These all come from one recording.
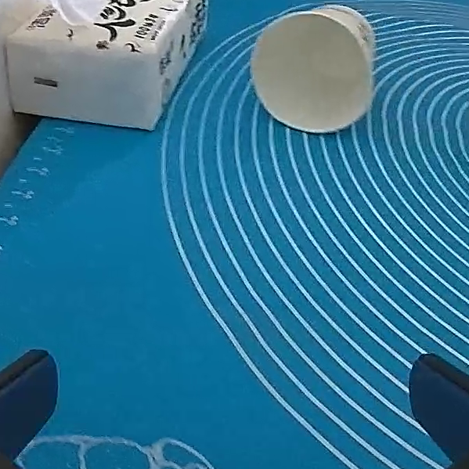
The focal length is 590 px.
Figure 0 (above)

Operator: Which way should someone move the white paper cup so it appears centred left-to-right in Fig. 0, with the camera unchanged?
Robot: left
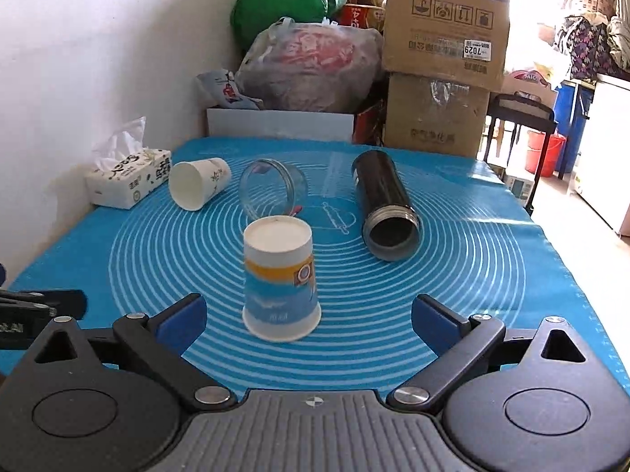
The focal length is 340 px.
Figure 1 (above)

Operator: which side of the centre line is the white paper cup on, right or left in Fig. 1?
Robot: left
